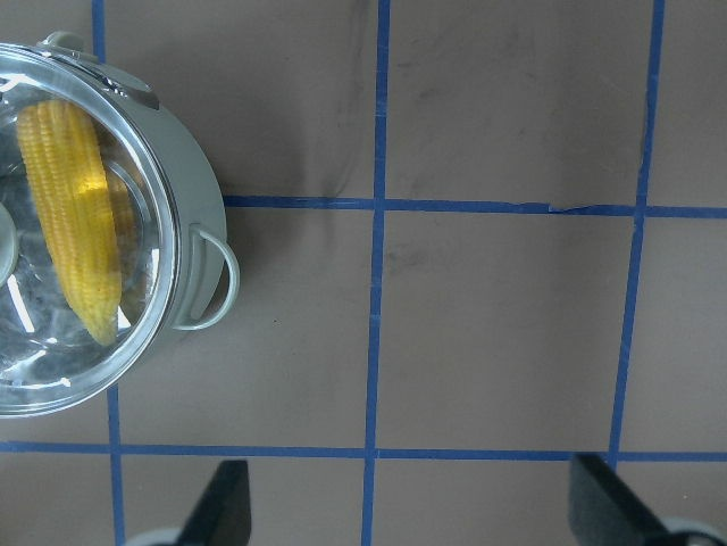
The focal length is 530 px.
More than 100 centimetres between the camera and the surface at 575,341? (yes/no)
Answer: no
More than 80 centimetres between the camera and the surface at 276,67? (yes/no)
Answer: no
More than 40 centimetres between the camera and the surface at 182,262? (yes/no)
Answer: no
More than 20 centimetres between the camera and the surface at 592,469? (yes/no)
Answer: no
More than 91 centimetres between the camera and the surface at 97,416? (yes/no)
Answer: no
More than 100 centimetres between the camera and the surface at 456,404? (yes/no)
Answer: no
